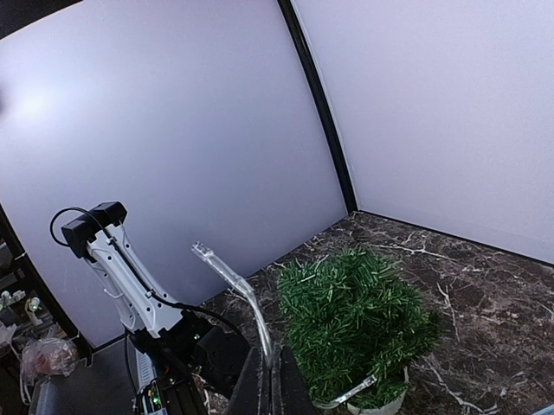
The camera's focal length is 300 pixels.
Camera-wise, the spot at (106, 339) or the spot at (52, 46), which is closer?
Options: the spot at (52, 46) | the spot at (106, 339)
the spot at (52, 46)
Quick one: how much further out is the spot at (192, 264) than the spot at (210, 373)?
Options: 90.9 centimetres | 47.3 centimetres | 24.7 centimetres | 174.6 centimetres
47.3 centimetres
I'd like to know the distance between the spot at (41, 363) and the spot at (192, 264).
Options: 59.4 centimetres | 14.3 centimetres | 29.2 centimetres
59.4 centimetres
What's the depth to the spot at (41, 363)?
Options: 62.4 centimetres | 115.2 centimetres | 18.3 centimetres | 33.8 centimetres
62.4 centimetres
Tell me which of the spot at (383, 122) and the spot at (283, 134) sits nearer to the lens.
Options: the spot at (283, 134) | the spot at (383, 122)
the spot at (383, 122)
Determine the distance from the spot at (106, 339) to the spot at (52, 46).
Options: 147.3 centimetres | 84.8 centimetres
84.8 centimetres
